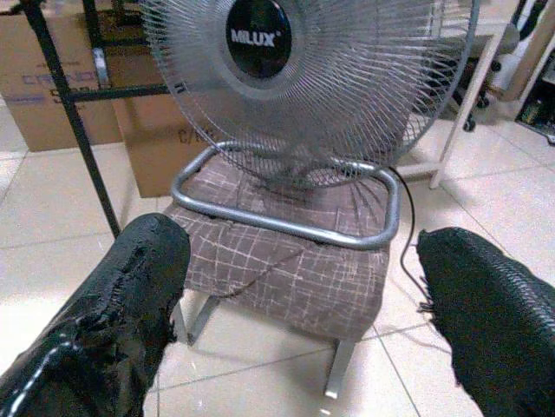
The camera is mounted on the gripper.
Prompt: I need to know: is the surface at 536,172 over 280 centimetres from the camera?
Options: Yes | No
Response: No

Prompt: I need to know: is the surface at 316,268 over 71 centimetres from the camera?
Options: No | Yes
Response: No

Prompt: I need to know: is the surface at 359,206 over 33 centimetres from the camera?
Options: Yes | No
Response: Yes

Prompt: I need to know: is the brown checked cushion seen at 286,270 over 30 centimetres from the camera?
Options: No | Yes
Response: Yes

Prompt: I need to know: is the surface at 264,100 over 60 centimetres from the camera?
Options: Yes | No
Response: No

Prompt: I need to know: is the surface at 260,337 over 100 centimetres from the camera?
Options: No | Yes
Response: No

